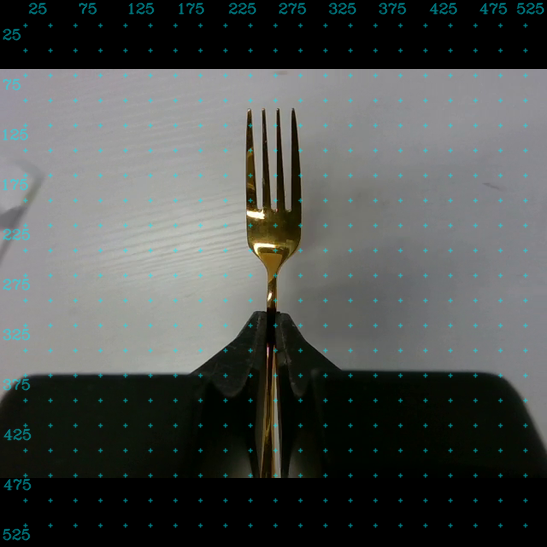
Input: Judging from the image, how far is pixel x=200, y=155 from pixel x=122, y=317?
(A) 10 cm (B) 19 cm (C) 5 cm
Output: A
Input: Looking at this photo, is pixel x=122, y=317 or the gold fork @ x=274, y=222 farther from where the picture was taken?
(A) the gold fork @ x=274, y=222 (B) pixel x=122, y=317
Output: B
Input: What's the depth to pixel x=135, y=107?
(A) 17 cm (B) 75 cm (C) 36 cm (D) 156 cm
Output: A
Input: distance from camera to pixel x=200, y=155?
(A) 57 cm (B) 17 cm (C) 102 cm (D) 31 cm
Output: B
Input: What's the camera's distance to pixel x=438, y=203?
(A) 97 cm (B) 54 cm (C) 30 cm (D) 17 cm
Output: D
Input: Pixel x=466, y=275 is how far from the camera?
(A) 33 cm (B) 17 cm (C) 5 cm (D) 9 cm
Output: B
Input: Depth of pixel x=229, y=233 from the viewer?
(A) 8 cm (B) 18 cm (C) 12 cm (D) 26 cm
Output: B
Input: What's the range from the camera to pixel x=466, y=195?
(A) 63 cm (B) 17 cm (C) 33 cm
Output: B
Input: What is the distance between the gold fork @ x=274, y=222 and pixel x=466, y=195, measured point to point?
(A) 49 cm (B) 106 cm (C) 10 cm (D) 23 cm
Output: C
